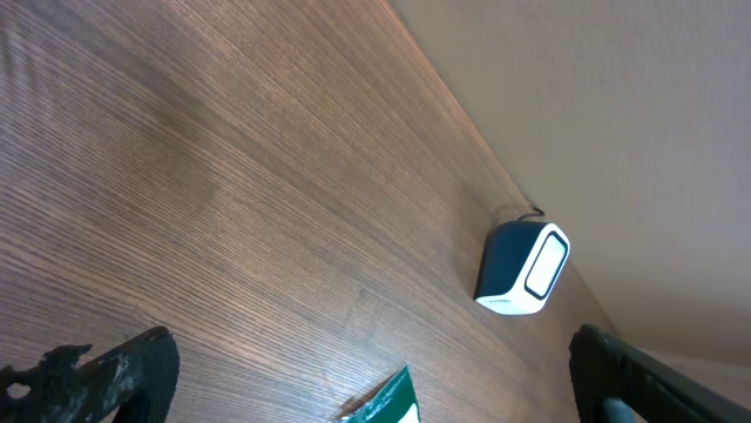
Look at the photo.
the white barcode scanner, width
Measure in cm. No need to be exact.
10 cm
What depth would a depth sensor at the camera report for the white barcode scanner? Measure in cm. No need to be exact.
46 cm
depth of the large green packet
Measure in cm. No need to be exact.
37 cm
